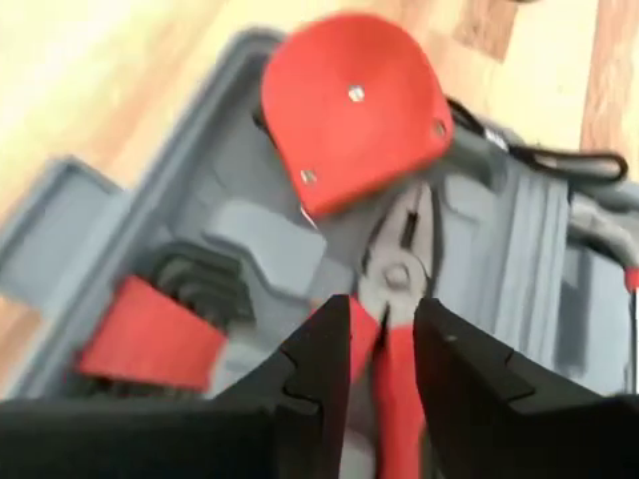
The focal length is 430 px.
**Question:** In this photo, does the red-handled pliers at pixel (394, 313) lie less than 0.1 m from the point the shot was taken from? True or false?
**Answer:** false

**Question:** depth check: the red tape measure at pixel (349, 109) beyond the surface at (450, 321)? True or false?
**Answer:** true

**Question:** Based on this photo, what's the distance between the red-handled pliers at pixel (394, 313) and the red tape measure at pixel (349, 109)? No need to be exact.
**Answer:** Somewhere around 0.07 m.

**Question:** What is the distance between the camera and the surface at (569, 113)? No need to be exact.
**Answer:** The camera is 0.21 m from the surface at (569, 113).

